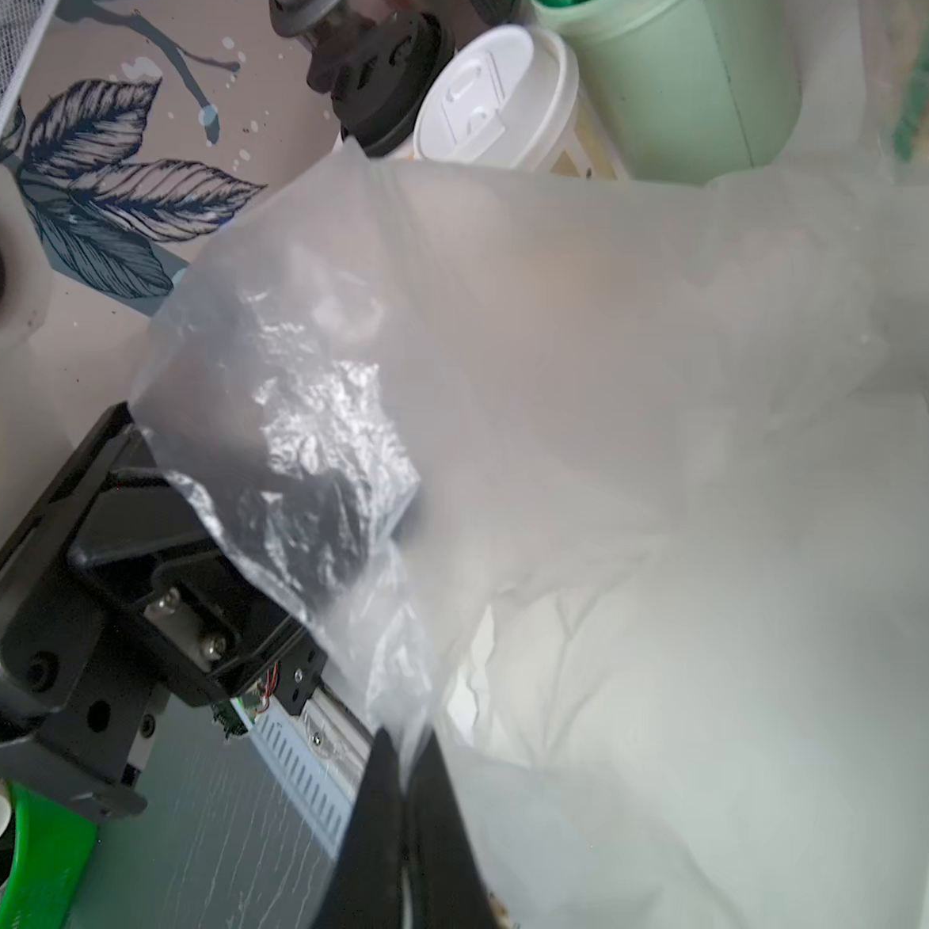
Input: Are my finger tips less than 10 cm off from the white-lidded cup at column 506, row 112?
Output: Nope.
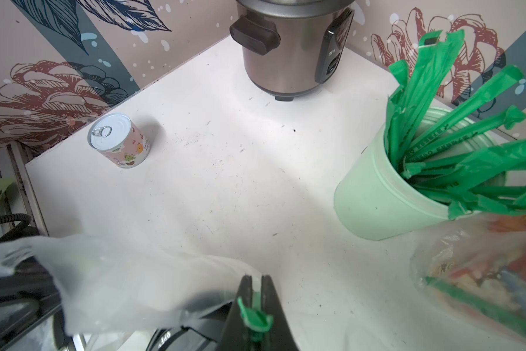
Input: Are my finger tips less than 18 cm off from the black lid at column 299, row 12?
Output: Nope.
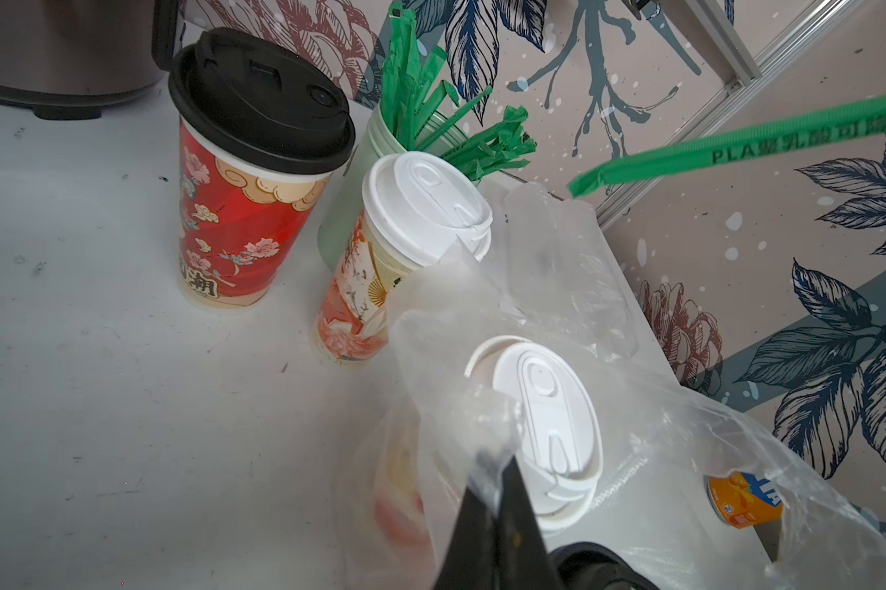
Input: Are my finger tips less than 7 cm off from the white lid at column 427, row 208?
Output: Nope.
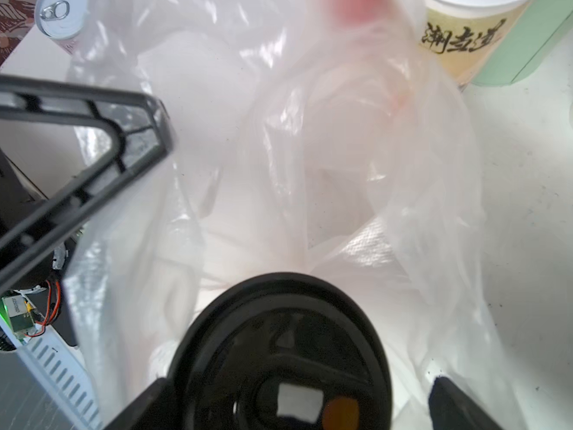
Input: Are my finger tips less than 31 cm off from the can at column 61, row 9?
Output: Nope.
